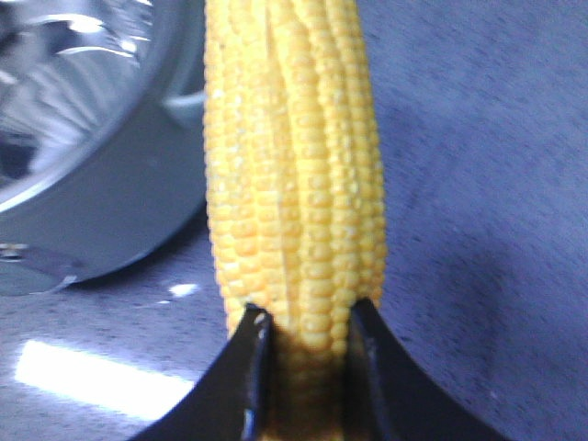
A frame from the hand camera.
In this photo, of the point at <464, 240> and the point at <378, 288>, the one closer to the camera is the point at <378, 288>.
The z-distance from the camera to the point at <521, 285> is 299 mm.
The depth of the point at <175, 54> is 215 mm.
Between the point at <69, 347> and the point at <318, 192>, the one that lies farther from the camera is the point at <69, 347>.
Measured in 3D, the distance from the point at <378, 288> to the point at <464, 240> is 217 mm.
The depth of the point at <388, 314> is 299 mm.
